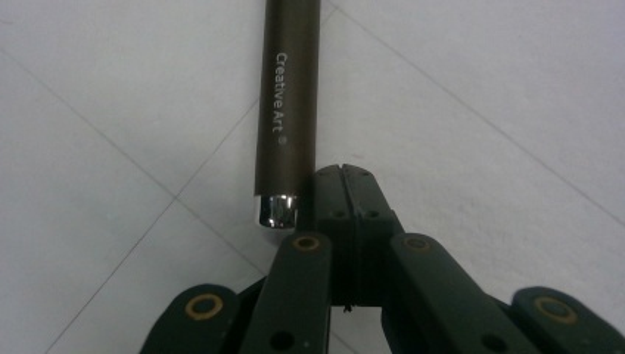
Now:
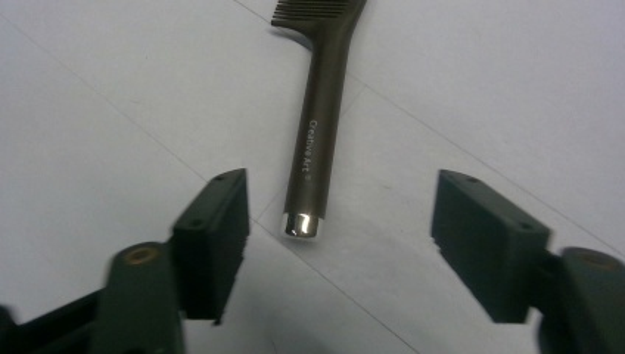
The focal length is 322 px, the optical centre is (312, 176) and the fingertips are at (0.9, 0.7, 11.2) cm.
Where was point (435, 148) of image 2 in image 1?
[429, 102]
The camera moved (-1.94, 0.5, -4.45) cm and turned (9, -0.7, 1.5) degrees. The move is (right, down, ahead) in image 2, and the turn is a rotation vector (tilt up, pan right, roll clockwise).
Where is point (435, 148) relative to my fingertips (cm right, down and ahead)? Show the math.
In image 1: (429, 102)
Lens distortion: small
Corrected for the turn = (429, 102) rotated by (-9, 0.7, -1.5) degrees = (429, 151)
Parallax in x = 429 - 435 = -6 px, too small to triangulate
Depth by eye ≈ 16.4 cm
Right of the camera = (x - centre x) · depth / focal length = (435 - 312) · 16.4 / 322 = 6.3 cm
Down from the camera = (y - centre y) · depth / focal length = (148 - 176) · 16.4 / 322 = -1.4 cm
From the fingertips = (right, down, depth) - fingertips = (6.3, -1.4, 16.4) - (0.9, 0.7, 11.2) = (5.4, -2.1, 5.2) cm
Between the fingers? no
